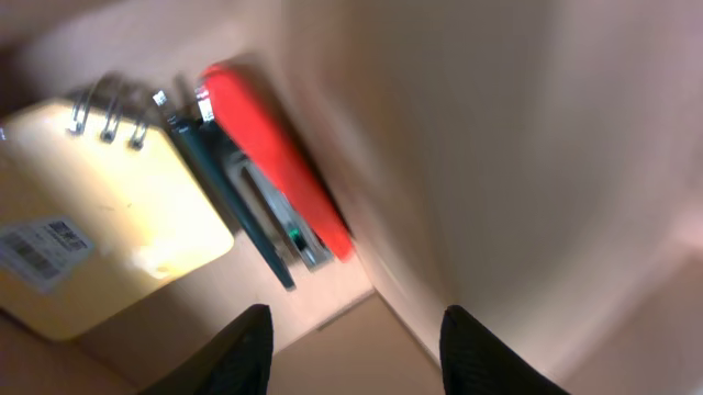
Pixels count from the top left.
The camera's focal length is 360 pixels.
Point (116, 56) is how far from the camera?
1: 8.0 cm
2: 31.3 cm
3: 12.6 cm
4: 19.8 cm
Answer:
3
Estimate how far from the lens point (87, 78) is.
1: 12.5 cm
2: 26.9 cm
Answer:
1
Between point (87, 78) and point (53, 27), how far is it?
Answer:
1.7 cm
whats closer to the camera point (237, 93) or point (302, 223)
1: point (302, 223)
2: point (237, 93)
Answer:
2
